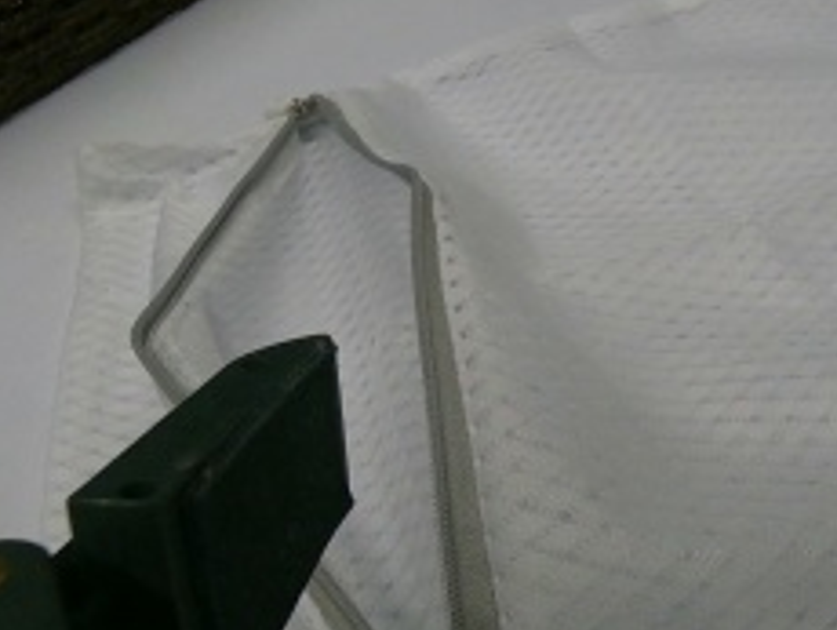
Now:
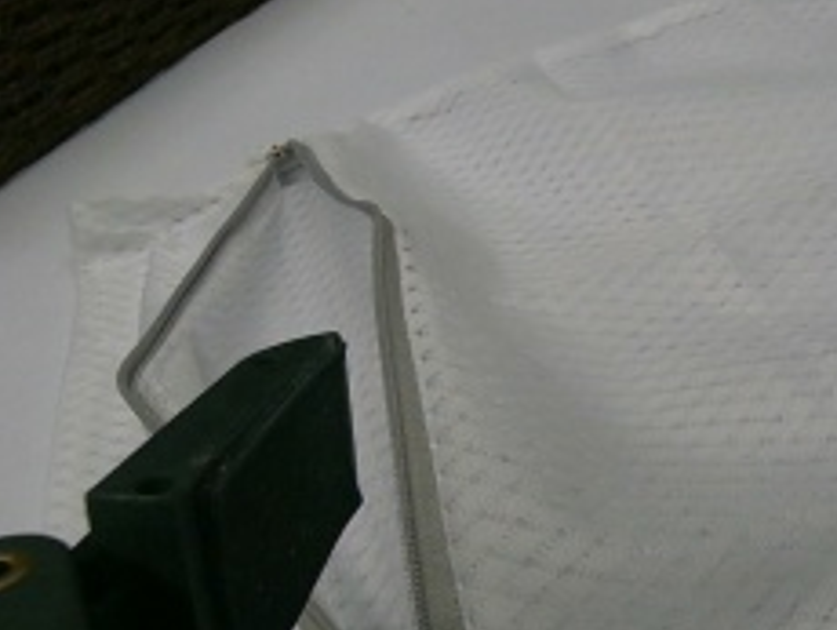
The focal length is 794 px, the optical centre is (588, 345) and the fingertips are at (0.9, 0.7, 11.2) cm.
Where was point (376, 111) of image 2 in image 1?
[403, 69]
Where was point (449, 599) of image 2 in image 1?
[485, 592]
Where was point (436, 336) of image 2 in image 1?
[475, 312]
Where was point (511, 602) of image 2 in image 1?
[550, 599]
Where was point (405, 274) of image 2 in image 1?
[443, 244]
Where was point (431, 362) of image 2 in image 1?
[470, 340]
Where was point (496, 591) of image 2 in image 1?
[535, 587]
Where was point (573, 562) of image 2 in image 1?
[615, 560]
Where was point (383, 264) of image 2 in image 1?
[421, 230]
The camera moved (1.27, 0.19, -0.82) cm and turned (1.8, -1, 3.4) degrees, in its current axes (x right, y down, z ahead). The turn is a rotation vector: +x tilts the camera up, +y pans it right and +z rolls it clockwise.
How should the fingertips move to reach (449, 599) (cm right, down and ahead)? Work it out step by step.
Match in image 1: (485, 592)
Lens distortion: small
Without the rotation = (485, 592) rotated by (-1.8, 1, -3.4) degrees = (514, 624)
Disparity in x = 514 - 449 = 65 px
Pixels from centre = 514 - 588 = -74 px
Depth = (focal length · move right - pixels from centre · move ahead) / disparity = (794 · 1.27 - (-74) · (-0.82)) / 65 = (1008.38 - 60.68) / 65 = 947.7 / 65 = 14.6 cm
Right of the camera = (x - centre x) · depth / focal length = (449 - 588) · 14.6 / 794 = -2.6 cm
Down from the camera = (y - centre y) · depth / focal length = (599 - 345) · 14.6 / 794 = 4.7 cm
From the fingertips = (right, down, depth) - fingertips = (-2.6, 4.7, 14.6) - (0.9, 0.7, 11.2) = (-3.5, 4.0, 3.4) cm
If I closed now, would that point be between the fingertips? no
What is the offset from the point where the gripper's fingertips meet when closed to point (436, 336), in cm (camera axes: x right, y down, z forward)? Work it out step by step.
Match in image 1: (475, 312)
Lens distortion: small
Without the rotation = (475, 312) rotated by (-1.8, 1, -3.4) degrees = (488, 343)
Disparity in x = 488 - 436 = 52 px
Pixels from centre = 488 - 588 = -100 px
Depth = (focal length · move right - pixels from centre · move ahead) / disparity = (794 · 1.27 - (-100) · (-0.82)) / 52 = (1008.38 - 82) / 52 = 926.38 / 52 = 17.8 cm
Right of the camera = (x - centre x) · depth / focal length = (436 - 588) · 17.8 / 794 = -3.4 cm
Down from the camera = (y - centre y) · depth / focal length = (336 - 345) · 17.8 / 794 = -0.2 cm
From the fingertips = (right, down, depth) - fingertips = (-3.4, -0.2, 17.8) - (0.9, 0.7, 11.2) = (-4.3, -0.9, 6.6) cm
If I closed now, would that point be between the fingertips? no
